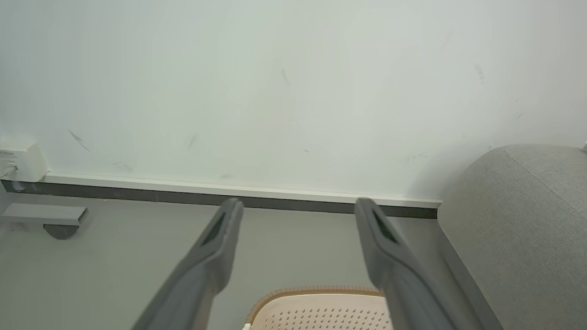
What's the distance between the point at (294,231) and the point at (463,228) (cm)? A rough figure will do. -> 40
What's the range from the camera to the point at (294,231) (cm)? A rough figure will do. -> 76
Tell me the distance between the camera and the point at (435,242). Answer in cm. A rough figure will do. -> 78
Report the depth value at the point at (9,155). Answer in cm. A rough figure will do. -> 63
